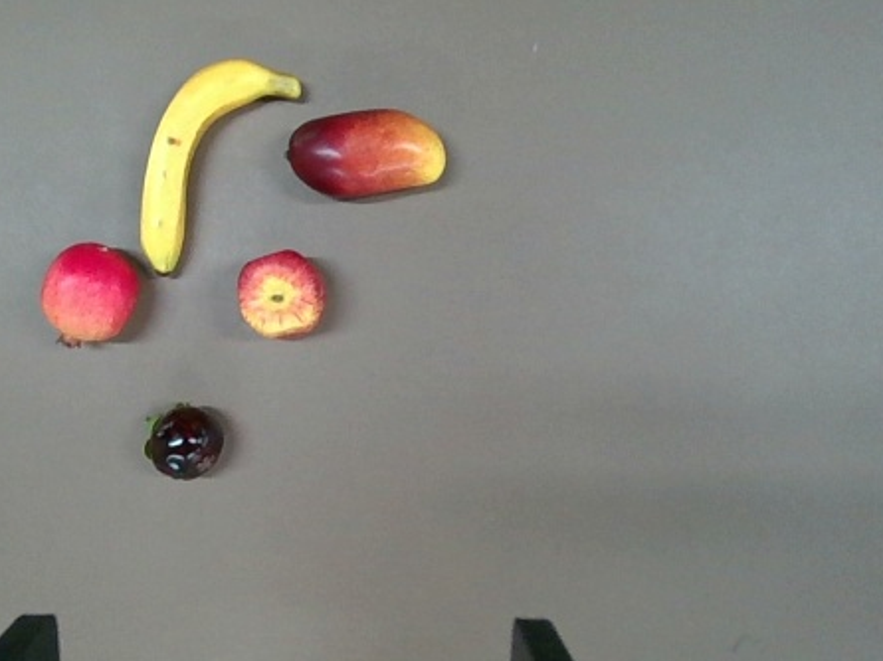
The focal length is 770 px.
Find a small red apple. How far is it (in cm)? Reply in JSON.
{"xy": [280, 282], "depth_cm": 58.4}
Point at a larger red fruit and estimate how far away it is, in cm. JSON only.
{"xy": [92, 285], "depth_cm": 59.5}
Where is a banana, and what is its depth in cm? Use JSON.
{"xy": [228, 84], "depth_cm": 60.8}
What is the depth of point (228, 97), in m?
0.611
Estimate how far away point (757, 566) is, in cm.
64.4
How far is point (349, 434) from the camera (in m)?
0.657
